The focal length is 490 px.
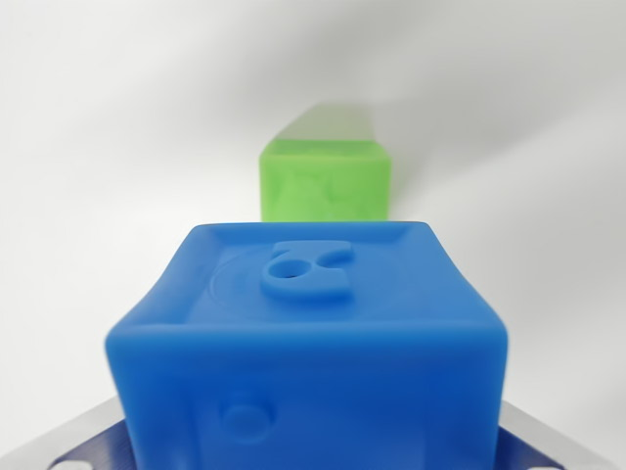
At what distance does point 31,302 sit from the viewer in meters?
0.28

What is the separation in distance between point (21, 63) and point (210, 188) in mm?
107

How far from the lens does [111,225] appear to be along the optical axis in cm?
26.5

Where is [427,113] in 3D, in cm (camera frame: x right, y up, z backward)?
(5.3, 6.1, -24.6)

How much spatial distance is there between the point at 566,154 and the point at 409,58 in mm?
94

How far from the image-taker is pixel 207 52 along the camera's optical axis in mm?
238

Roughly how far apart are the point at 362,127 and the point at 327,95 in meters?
0.02

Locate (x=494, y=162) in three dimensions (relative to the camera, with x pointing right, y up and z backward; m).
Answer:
(0.088, 0.038, -0.253)

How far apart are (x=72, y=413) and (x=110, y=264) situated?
0.10 metres

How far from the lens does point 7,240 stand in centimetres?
26.8

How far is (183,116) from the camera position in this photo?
0.810 feet

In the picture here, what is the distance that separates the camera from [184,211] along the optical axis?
0.26 meters

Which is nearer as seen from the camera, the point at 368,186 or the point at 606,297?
the point at 368,186

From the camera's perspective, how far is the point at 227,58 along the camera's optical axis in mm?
238

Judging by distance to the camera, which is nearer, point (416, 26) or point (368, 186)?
point (368, 186)

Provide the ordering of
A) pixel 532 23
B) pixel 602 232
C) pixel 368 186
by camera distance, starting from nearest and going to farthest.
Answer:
pixel 368 186, pixel 532 23, pixel 602 232

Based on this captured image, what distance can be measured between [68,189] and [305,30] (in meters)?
0.14

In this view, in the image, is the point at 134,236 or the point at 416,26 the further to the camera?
the point at 134,236

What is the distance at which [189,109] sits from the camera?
24.6 centimetres

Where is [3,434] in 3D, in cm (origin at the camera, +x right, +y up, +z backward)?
(-19.6, -12.2, -30.7)

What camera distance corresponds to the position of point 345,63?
239 mm

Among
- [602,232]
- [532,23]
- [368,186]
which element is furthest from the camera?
[602,232]

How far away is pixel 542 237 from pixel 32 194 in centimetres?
26.9
